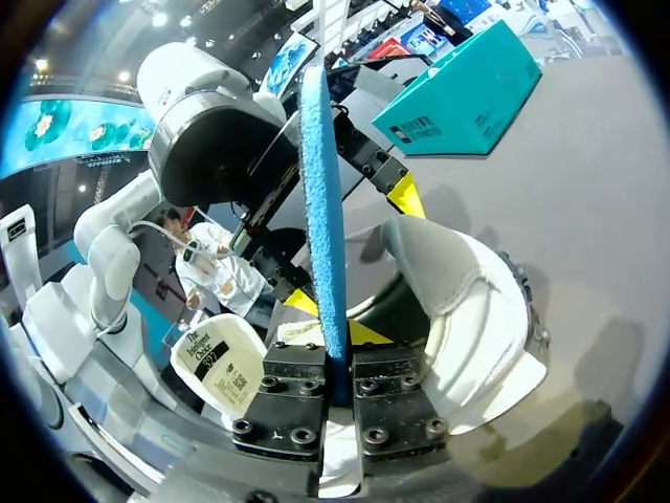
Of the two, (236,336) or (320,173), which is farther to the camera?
(236,336)

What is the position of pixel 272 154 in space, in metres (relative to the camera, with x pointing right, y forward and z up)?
(-0.044, 0.134, 0.057)

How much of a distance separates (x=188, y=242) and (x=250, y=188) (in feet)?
4.90

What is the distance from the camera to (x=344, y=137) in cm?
12.5

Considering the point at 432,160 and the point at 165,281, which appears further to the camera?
the point at 165,281

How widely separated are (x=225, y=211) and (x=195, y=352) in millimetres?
2841

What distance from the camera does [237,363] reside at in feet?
0.39

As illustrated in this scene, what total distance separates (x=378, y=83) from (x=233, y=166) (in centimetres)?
71.3

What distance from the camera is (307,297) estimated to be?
0.15m

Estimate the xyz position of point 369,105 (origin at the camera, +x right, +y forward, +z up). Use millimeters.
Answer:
(341, 2235, 1589)

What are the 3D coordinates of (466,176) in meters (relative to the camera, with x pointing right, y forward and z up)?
(0.187, 0.281, 0.096)

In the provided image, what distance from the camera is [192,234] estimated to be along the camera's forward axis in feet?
4.36

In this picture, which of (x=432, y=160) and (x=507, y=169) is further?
(x=432, y=160)

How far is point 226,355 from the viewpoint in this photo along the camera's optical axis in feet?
0.38

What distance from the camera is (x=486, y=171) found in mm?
245

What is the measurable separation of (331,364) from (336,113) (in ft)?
0.43

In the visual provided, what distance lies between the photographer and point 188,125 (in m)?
0.07

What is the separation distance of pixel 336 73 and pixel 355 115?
0.62 metres

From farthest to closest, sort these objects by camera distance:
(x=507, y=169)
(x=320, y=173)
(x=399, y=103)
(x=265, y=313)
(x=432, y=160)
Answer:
(x=265, y=313)
(x=432, y=160)
(x=399, y=103)
(x=507, y=169)
(x=320, y=173)

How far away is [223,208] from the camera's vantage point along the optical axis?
8.320 feet

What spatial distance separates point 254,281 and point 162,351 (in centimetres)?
124.0

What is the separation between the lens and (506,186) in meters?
0.20

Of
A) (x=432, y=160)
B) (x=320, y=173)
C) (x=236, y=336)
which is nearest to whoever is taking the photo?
(x=320, y=173)
